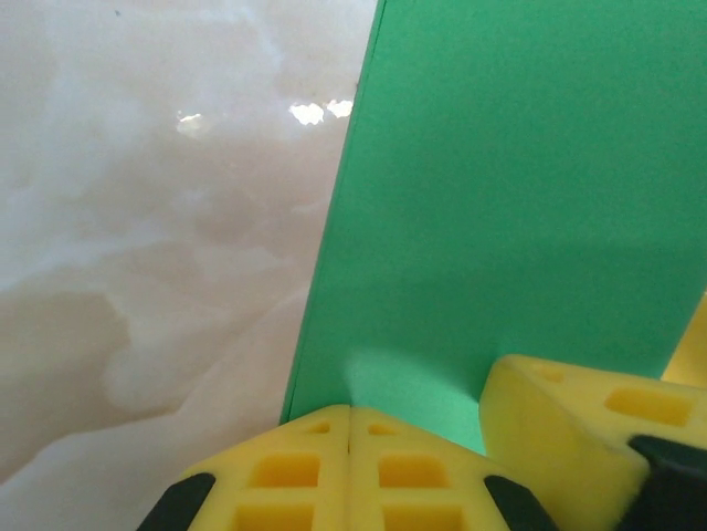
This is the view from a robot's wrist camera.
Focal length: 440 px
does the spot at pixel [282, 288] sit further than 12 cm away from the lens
No.

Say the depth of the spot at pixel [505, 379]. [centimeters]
~7.6 cm.

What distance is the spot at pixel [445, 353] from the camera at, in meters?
~0.084 m.

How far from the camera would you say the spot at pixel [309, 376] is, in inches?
~3.2 in.

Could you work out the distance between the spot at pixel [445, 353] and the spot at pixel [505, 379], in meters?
~0.012 m.

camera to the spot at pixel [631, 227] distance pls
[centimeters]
~7.8 cm.

